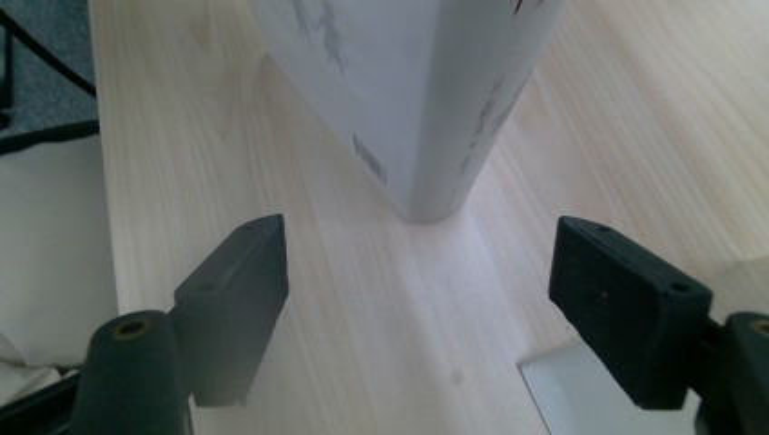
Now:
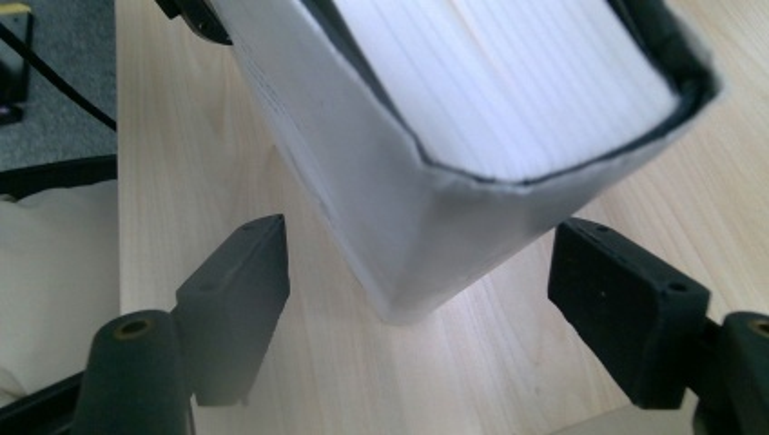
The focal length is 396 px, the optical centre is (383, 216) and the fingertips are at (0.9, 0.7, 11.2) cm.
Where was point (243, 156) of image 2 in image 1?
[235, 71]
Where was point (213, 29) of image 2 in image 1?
out of view
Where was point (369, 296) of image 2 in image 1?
[388, 196]
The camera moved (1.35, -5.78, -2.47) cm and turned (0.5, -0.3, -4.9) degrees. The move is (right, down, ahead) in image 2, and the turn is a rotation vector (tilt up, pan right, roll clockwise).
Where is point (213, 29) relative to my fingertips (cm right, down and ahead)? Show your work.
Same point in image 1: out of view, so can't triangulate
Estimated depth ~ 15.1 cm
Right of the camera = (x - centre x) * depth / focal length = (213 - 383) * 15.1 / 396 = -6.5 cm
Down from the camera = (y - centre y) * depth / focal length = (29 - 216) * 15.1 / 396 = -7.1 cm
Offset = (right, down, depth) - fingertips = (-6.5, -7.1, 15.1) - (0.9, 0.7, 11.2) = (-7.4, -7.8, 3.9) cm
Between the fingers? no
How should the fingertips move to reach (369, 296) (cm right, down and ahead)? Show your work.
Same point in image 1: (388, 196)
Lens distortion: small
Without the rotation = (388, 196) rotated by (-0.5, 0.3, 4.9) degrees = (392, 200)
Parallax in y = 200 - 296 = -96 px
Pixels from centre = 200 - 216 = -16 px
Depth = (focal length * move down - pixels from centre * move ahead) / parallax = (396 * (-5.78) - (-16) * (-2.47)) / (-96) = (-2288.88 - 39.52) / (-96) = -2328.4 / (-96) = 24.3 cm
Right of the camera = (x - centre x) * depth / focal length = (369 - 383) * 24.3 / 396 = -0.9 cm
Down from the camera = (y - centre y) * depth / focal length = (296 - 216) * 24.3 / 396 = 4.9 cm
Offset = (right, down, depth) - fingertips = (-0.9, 4.9, 24.3) - (0.9, 0.7, 11.2) = (-1.8, 4.2, 13.1) cm
Between the fingers? no
